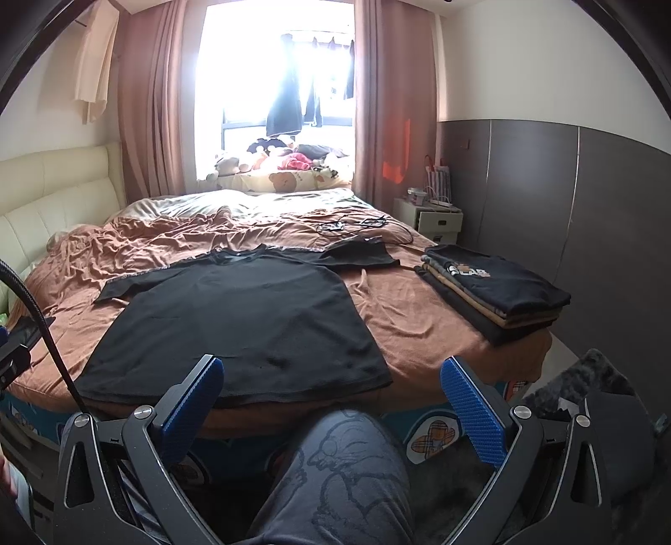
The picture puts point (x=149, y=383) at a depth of 0.32 meters.
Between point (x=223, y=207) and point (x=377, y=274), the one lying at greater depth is point (x=223, y=207).
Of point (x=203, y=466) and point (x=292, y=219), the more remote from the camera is point (x=292, y=219).
